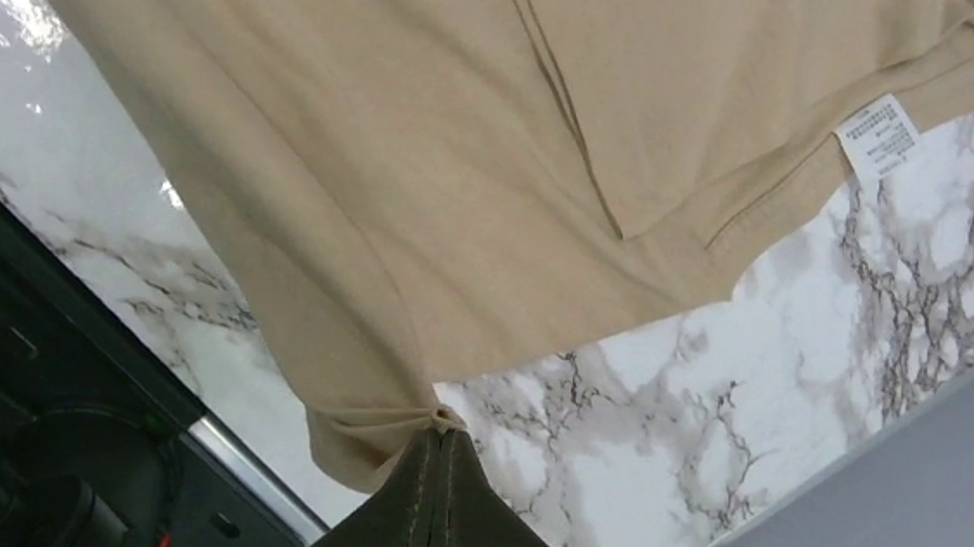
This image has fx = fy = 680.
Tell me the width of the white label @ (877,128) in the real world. 3.1 centimeters.
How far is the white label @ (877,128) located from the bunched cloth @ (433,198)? 19.6 centimeters.
